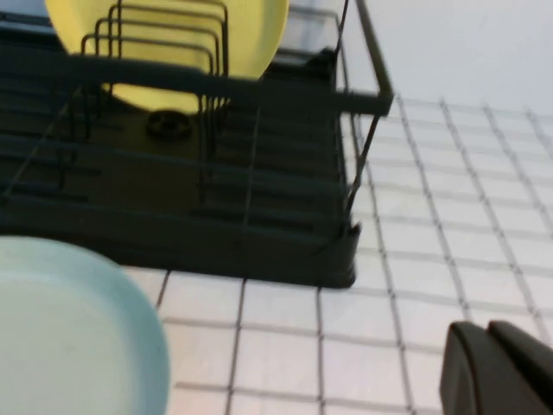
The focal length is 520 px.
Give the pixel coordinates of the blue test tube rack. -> I don't see any blue test tube rack in this image.
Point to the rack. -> 260,234
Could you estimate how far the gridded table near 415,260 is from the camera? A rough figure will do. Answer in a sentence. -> The gridded table near 415,260 is at a depth of 376 millimeters.
